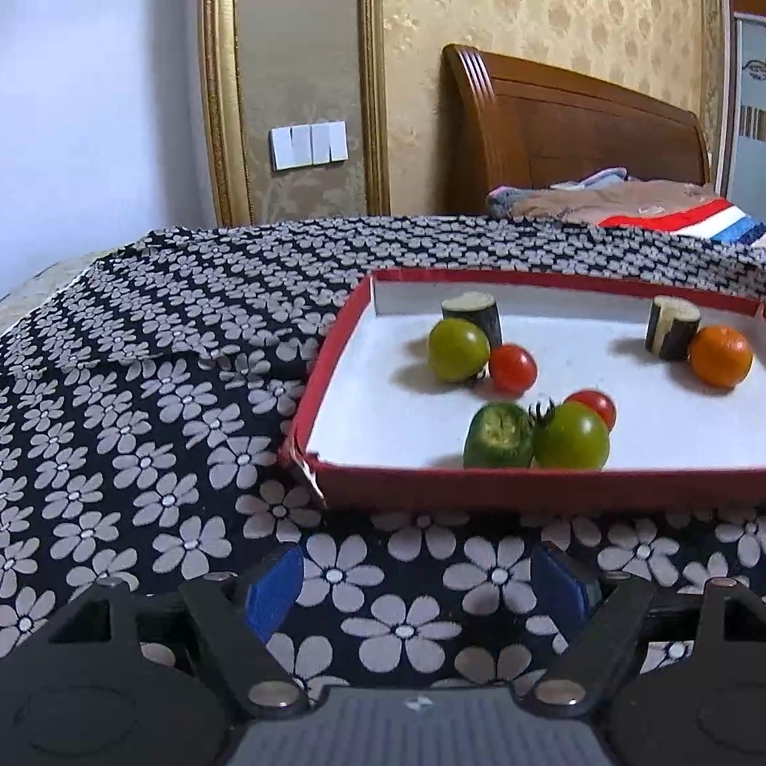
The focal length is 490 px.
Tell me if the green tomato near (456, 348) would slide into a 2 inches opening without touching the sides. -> yes
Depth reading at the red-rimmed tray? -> 9.5 inches
